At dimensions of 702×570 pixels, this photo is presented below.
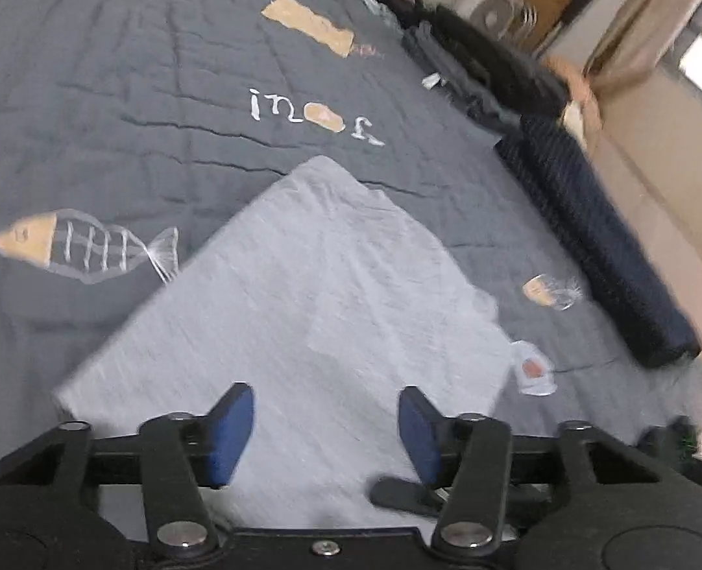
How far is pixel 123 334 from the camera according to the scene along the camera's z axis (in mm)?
248

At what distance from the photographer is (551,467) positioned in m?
0.093

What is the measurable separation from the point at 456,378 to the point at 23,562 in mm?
341

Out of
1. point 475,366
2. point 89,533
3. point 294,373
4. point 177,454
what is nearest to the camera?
point 89,533

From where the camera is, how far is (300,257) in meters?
0.366

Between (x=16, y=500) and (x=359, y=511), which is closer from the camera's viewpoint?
(x=16, y=500)

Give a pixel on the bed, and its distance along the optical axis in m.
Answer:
(53, 109), 0.353 m

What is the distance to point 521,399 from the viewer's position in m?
0.442

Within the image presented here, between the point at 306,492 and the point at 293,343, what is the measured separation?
0.099 metres

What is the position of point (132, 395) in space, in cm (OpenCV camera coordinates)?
(-11.0, 5.6, 22.9)

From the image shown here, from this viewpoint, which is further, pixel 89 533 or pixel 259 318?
pixel 259 318

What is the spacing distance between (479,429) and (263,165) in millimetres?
407

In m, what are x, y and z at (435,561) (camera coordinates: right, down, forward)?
(0.012, 0.038, 0.059)

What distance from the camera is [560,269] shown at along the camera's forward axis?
678mm

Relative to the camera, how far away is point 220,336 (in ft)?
0.931

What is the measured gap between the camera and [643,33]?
1413 millimetres

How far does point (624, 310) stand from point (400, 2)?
3.415 ft

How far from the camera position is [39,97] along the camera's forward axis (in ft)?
1.151
